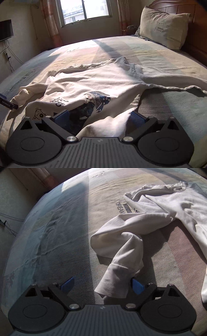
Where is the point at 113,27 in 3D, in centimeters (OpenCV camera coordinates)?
(34.6, -155.3, 209.0)

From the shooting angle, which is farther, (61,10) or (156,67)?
(61,10)

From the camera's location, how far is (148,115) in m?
0.19

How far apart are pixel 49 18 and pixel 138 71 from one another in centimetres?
277.1

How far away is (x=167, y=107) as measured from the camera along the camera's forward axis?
19.0cm

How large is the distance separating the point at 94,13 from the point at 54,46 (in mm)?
1442

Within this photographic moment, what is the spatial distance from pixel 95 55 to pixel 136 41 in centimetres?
54.5

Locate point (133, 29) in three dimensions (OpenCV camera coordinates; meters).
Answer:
(0.632, -1.112, 1.502)

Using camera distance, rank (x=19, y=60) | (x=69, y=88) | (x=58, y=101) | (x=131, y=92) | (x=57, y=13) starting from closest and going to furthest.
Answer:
1. (x=58, y=101)
2. (x=131, y=92)
3. (x=69, y=88)
4. (x=19, y=60)
5. (x=57, y=13)

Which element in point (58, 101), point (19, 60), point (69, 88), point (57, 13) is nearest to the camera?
point (58, 101)

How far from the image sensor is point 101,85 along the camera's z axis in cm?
30.1

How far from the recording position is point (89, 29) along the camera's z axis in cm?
216.6

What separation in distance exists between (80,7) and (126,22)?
132.6 centimetres

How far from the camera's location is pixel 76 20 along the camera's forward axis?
6.982 ft

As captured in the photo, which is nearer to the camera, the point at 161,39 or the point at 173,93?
the point at 173,93

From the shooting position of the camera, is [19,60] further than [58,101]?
Yes

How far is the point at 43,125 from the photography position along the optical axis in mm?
73

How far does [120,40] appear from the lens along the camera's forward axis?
0.98m

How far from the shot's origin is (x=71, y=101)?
0.20 metres

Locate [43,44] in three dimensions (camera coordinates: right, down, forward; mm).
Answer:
(-1648, -1269, 2227)

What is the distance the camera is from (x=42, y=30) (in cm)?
200.5

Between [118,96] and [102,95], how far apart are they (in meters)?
0.04

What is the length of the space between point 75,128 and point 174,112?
9.23 inches
